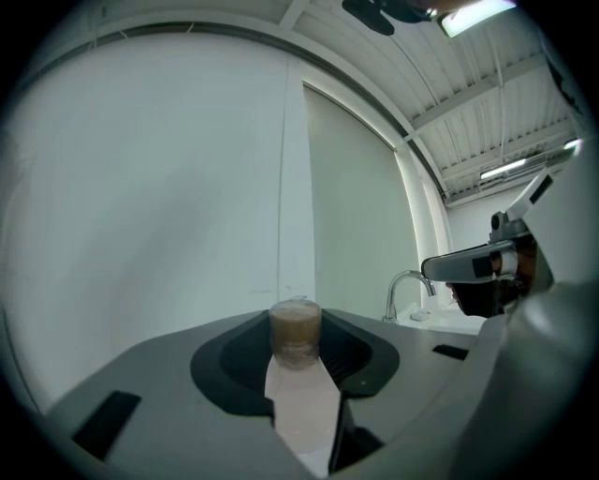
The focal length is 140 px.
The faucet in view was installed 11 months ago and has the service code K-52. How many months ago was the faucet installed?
11 months ago
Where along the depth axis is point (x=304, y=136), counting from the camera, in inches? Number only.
16.8
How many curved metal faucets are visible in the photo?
There is one curved metal faucet.
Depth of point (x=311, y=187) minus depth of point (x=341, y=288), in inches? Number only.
-7.7
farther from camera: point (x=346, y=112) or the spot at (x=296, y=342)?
point (x=346, y=112)
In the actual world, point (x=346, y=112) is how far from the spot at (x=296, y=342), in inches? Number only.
67.4
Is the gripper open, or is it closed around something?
Closed around something
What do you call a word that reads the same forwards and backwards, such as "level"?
A palindrome
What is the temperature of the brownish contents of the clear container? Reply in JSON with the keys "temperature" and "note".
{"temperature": null, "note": "The temperature can't be told from the photo."}
